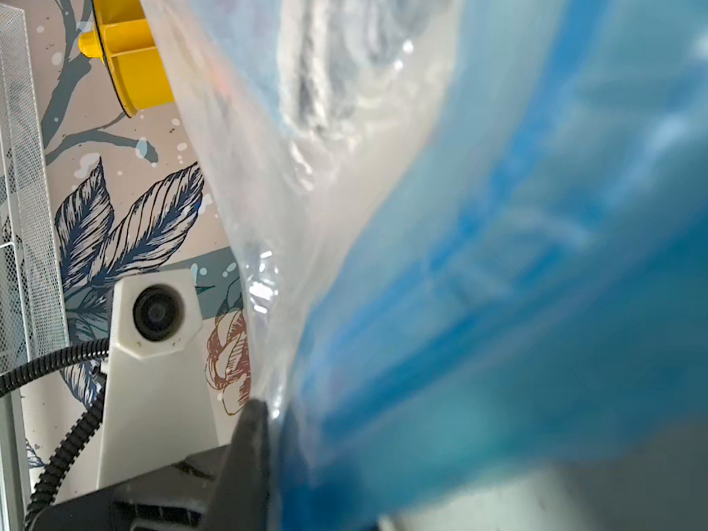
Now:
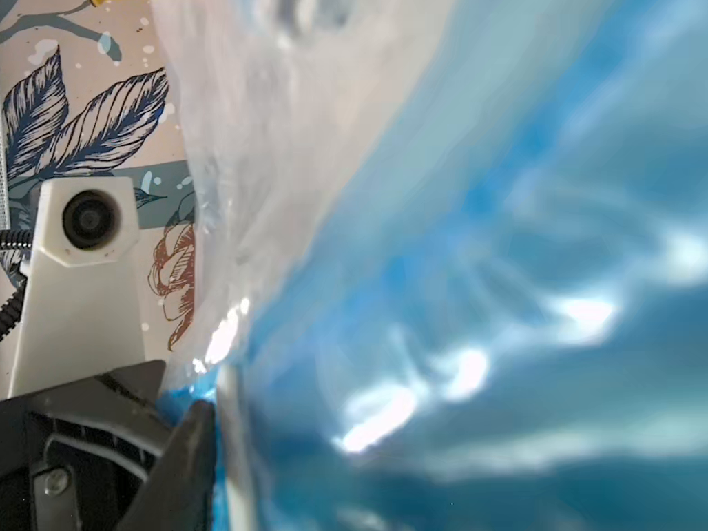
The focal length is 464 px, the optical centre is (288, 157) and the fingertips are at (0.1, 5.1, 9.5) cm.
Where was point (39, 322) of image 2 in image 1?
[119, 415]
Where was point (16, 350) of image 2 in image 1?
[100, 446]
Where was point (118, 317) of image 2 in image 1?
[188, 403]
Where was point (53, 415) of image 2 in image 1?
[134, 501]
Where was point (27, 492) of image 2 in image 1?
out of view
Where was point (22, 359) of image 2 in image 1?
[106, 453]
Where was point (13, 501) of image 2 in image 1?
out of view
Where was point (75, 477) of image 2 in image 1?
out of view
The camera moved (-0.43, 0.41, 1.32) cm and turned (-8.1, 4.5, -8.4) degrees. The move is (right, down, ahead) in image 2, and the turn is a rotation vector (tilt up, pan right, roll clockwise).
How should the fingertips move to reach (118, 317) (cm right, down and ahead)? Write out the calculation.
Match in image 1: (188, 403)
Lens distortion: small
Without the rotation = (188, 403) rotated by (8.1, -4.5, 8.4) degrees = (127, 310)
Parallax in x = 127 - 118 = 9 px, too small to triangulate
Depth by eye ≈ 19.4 cm
Right of the camera ≈ -7.1 cm
Down from the camera ≈ 6.2 cm
From the fingertips = (right, down, depth) - fingertips = (-7.1, 6.2, 19.4) - (0.1, 5.1, 9.5) = (-7.2, 1.1, 9.9) cm
Between the fingers? no
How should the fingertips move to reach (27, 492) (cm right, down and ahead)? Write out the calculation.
Match in image 1: out of view, so can't triangulate
Depth by eye ≈ 14.7 cm
Right of the camera ≈ -8.3 cm
Down from the camera ≈ 9.9 cm
From the fingertips = (right, down, depth) - fingertips = (-8.3, 9.9, 14.7) - (0.1, 5.1, 9.5) = (-8.4, 4.8, 5.2) cm
Between the fingers? no
